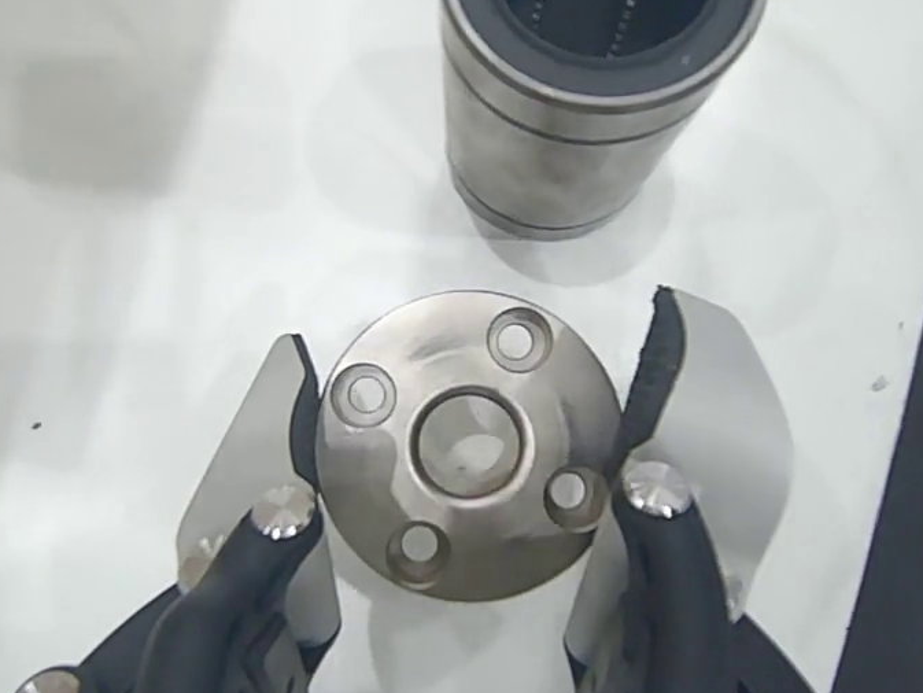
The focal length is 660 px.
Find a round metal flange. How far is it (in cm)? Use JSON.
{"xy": [466, 448], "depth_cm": 12.4}
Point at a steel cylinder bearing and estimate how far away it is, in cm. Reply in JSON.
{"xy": [600, 18], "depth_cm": 13.6}
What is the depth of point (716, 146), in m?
0.164
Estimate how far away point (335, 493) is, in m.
0.120
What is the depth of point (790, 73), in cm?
16.5
